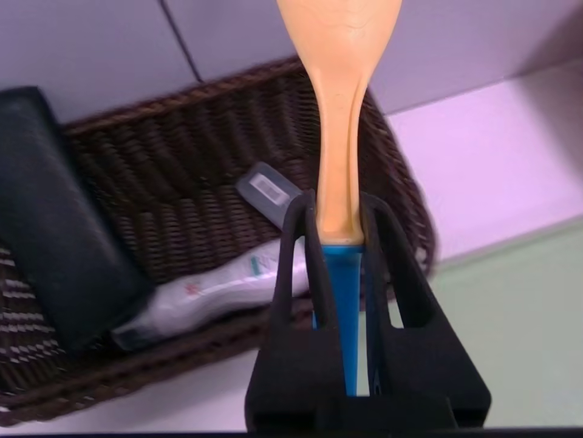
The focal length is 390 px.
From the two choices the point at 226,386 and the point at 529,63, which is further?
the point at 529,63

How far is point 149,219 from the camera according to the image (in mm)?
367

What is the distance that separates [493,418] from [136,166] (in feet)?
1.092

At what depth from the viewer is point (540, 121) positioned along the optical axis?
1.197 feet

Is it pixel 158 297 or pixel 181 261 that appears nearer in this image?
pixel 158 297

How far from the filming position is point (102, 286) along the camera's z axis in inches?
10.59

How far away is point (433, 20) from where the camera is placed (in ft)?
0.976

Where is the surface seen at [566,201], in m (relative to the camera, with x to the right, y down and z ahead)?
(0.239, -0.015, 0.329)

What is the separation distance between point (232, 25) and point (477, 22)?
19.9 cm

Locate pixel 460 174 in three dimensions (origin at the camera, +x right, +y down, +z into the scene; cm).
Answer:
(15.6, -4.0, 35.4)

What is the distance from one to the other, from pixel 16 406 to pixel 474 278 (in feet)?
1.046

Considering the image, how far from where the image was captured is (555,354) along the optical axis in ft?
0.916

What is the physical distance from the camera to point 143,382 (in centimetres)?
22.4

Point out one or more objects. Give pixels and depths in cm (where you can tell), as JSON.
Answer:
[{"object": "long flat black case", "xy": [35, 213], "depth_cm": 26.3}, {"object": "spatula", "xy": [340, 121]}, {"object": "white squeeze tube", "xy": [212, 298], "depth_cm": 27.8}]

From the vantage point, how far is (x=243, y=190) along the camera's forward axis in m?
0.350

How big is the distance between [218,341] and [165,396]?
0.414 ft

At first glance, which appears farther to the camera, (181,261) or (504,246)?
(181,261)

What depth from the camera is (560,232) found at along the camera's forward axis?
310mm
